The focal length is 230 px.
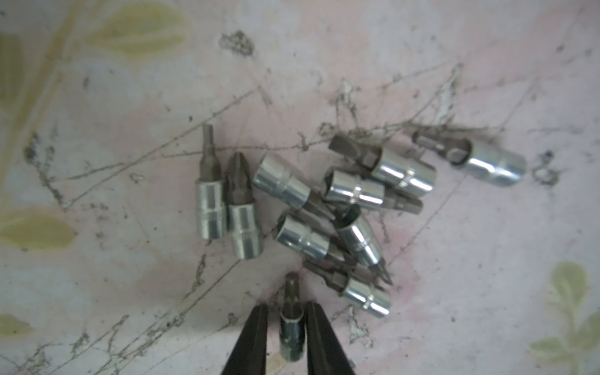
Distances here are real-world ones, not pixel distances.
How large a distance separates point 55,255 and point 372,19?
13.5 cm

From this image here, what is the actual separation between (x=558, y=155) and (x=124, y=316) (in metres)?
0.173

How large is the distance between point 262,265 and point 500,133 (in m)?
0.093

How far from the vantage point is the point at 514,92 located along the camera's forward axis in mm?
76

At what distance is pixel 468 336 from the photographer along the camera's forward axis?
0.105 m

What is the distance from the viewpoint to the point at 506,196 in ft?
0.284

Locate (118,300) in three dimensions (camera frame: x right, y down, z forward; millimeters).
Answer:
(-75, 43, 89)

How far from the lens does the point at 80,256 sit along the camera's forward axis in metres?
0.082

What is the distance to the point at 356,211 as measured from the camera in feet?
0.251

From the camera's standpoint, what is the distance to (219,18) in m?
0.064

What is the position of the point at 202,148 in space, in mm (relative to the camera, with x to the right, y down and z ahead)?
(-33, -12, 74)

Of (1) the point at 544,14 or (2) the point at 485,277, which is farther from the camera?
(2) the point at 485,277

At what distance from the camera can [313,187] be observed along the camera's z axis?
8.0 cm

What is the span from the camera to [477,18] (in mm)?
69

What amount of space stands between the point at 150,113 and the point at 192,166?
0.020 meters

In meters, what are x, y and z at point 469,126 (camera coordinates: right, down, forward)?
(0.055, -0.019, 0.078)

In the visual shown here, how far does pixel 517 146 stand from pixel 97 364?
188 millimetres

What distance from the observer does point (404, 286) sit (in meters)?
0.095

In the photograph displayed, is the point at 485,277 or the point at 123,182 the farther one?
the point at 485,277

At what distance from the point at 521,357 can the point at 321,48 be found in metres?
0.152
